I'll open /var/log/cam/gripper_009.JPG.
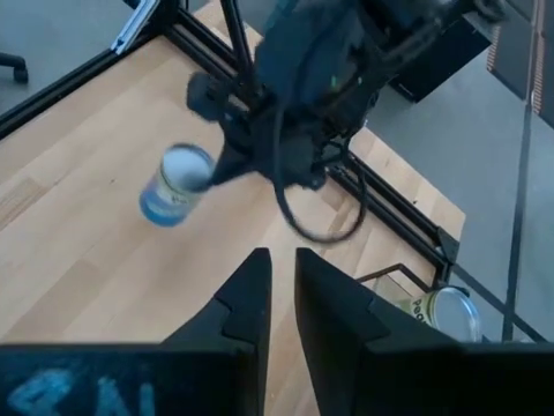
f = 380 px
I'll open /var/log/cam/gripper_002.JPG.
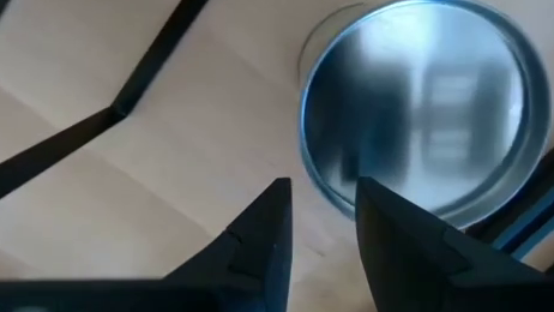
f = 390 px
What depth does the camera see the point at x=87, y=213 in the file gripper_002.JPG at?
~9.0 inches
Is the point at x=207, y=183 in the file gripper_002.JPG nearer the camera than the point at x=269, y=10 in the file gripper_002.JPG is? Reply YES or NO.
NO
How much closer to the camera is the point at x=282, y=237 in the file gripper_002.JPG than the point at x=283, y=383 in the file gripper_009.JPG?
18.3 inches
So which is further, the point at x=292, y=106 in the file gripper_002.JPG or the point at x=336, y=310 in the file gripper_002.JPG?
the point at x=336, y=310 in the file gripper_002.JPG
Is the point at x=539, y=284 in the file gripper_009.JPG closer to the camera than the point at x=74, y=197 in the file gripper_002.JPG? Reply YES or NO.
NO
